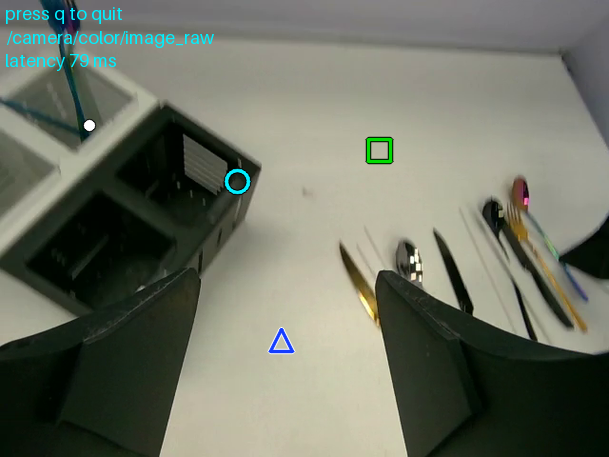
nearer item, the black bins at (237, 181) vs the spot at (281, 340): The black bins at (237, 181).
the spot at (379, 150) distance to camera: 55 centimetres.
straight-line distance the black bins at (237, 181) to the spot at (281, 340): 19 centimetres.
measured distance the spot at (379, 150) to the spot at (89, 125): 37 centimetres.
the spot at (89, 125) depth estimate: 38 centimetres.
